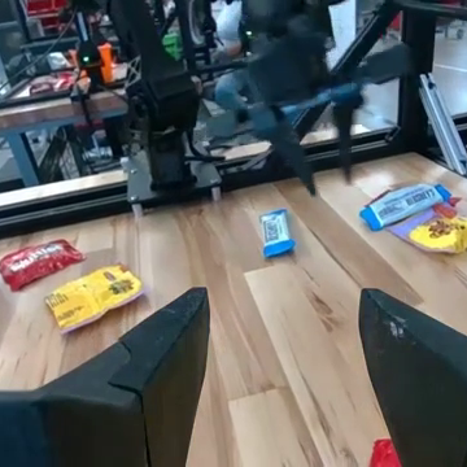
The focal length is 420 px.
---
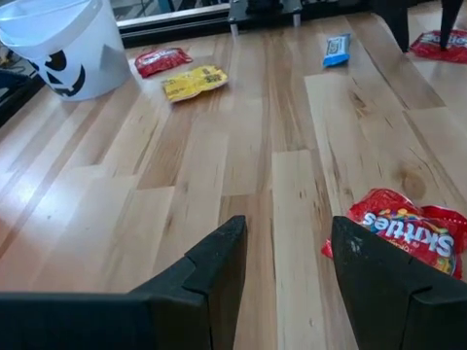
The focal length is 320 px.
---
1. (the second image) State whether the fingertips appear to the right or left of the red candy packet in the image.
left
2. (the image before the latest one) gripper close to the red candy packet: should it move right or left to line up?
left
